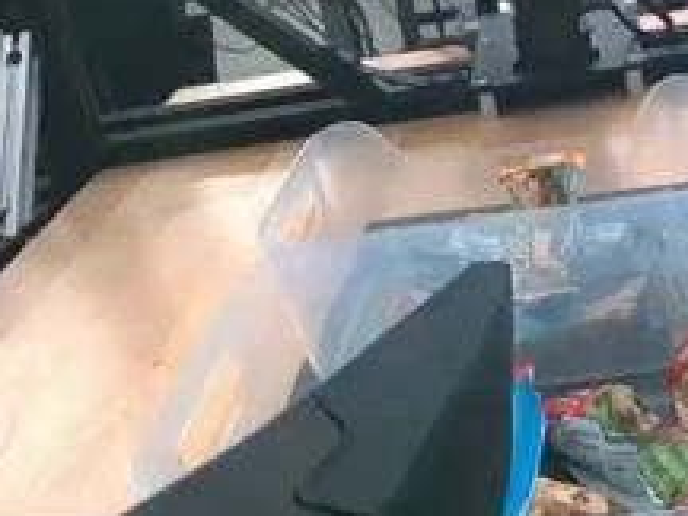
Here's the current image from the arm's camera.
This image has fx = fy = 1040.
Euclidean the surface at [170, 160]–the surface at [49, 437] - 33.9 cm
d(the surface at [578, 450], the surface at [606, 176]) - 28.0 cm
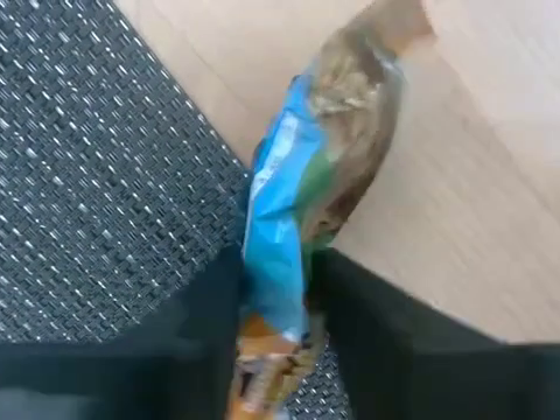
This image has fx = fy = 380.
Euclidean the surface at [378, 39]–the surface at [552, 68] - 5.5 cm
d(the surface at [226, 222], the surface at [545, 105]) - 9.3 cm
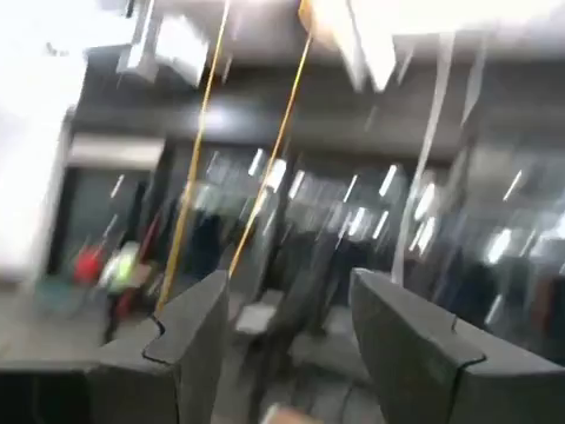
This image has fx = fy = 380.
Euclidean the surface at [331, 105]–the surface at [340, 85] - 17.8 cm
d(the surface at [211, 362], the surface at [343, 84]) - 338.5 cm
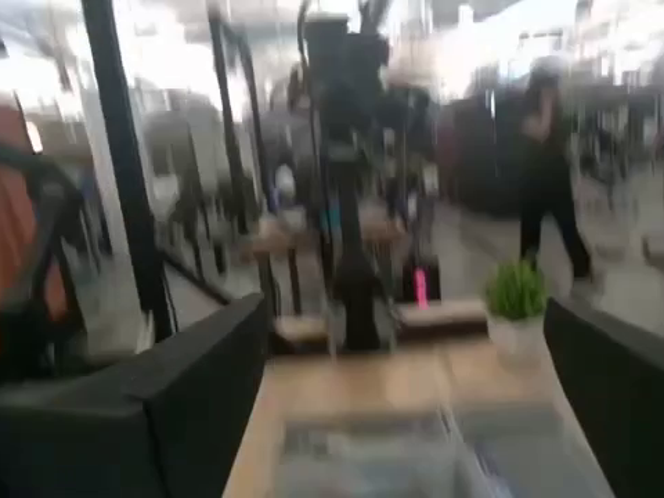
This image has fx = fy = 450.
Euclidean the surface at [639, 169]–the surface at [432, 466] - 448.2 cm
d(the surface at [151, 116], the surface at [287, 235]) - 187.7 cm
